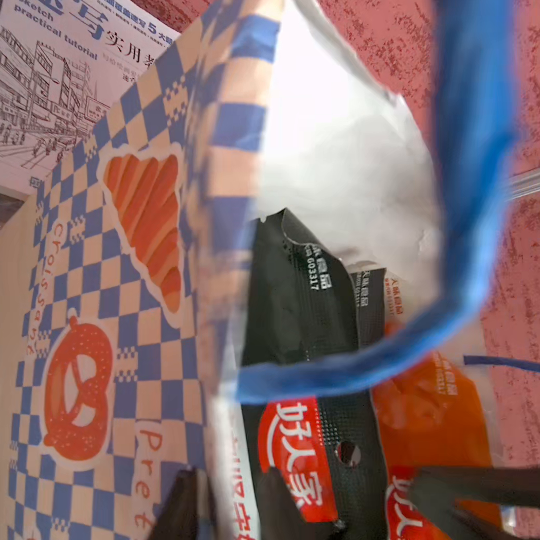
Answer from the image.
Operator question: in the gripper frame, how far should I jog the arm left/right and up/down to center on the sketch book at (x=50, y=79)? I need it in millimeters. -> 166mm to the left, 106mm up
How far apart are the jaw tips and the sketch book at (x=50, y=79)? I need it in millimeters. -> approx. 366mm
